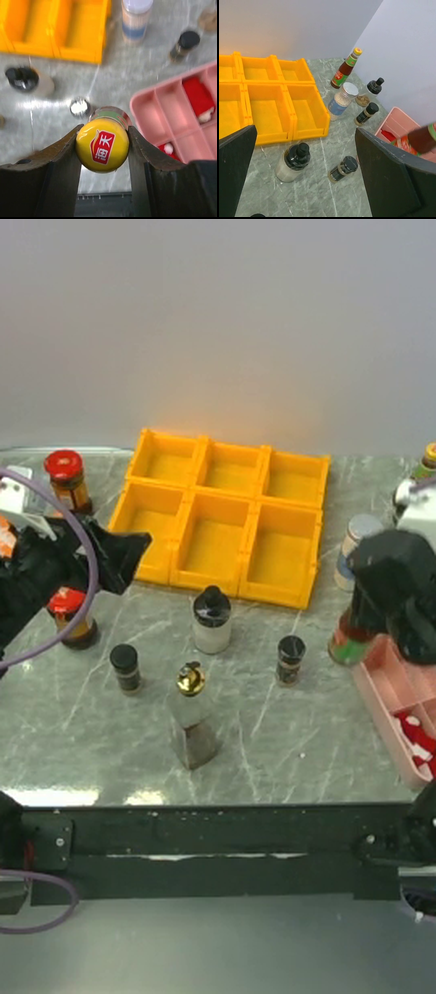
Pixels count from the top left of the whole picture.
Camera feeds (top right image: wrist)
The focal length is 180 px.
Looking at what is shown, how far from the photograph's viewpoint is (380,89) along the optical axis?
0.73m

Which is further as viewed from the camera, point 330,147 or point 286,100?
point 330,147

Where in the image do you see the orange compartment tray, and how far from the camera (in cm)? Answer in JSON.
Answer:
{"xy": [309, 132], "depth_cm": 52.9}

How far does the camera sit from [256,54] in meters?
0.65

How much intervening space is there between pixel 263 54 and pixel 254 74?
0.326 feet

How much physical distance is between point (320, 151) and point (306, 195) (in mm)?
141

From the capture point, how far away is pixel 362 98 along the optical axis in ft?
2.59

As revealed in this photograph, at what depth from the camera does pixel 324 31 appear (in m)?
0.76

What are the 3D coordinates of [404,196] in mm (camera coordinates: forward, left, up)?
(73, -31, -35)

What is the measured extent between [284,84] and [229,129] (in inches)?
8.20

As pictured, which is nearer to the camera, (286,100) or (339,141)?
(286,100)

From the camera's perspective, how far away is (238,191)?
0.11 m

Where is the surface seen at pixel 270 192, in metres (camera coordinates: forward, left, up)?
(0.422, 0.141, -0.207)

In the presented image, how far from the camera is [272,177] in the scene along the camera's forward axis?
0.45m

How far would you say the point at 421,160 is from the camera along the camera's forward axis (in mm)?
85

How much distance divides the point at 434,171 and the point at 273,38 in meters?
0.69

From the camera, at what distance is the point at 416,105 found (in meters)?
0.78

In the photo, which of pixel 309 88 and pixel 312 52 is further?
pixel 312 52
